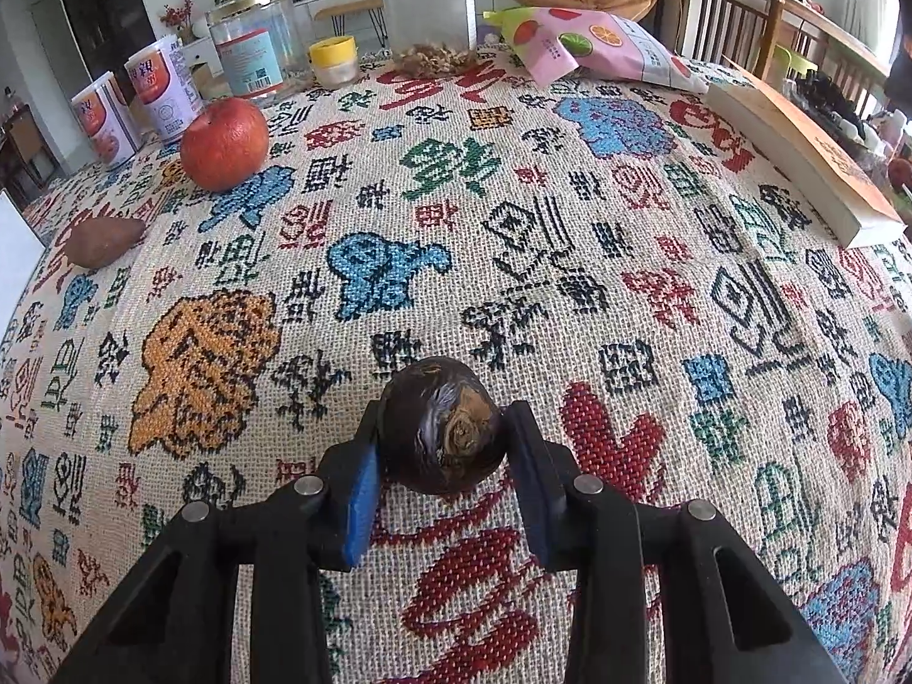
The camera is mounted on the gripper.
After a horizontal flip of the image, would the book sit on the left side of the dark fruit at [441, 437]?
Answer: yes
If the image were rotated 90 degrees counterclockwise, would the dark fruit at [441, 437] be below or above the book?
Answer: below
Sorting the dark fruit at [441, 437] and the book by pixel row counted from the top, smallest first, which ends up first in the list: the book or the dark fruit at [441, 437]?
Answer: the book
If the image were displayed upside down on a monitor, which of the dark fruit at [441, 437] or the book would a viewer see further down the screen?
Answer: the book
